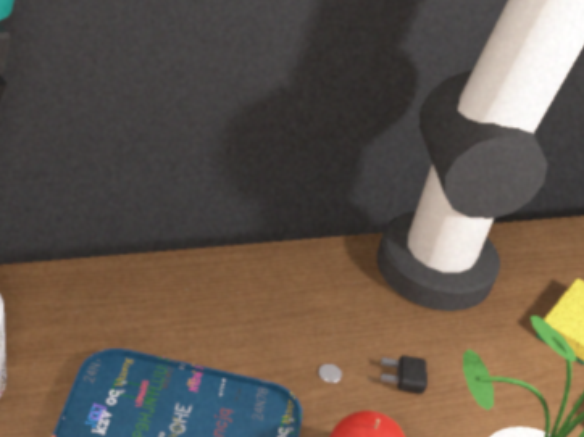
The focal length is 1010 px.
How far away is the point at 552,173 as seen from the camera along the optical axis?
1.350 m

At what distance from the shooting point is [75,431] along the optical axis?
0.877m

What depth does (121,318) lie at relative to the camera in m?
0.994

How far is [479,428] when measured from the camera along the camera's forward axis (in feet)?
3.162

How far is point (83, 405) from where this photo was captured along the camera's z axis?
900 mm
